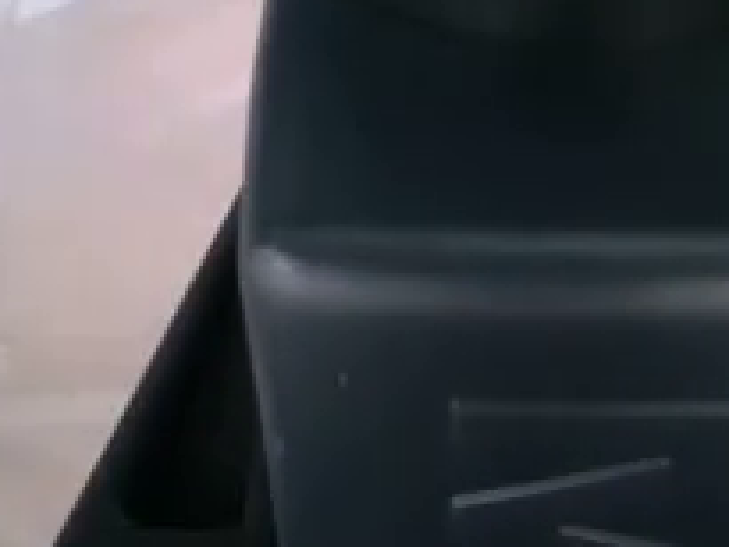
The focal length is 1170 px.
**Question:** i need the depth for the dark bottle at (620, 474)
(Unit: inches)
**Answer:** I'd estimate 2.5 in.

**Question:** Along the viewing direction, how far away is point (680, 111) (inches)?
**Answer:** Maybe 2.4 in.

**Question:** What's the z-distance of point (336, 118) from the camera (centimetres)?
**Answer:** I'd say 6.1 cm.

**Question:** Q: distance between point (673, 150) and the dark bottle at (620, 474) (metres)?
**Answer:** The distance is about 0.018 m.

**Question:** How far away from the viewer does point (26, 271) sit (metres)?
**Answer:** It's 0.235 m away.

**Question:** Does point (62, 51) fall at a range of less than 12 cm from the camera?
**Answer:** nope

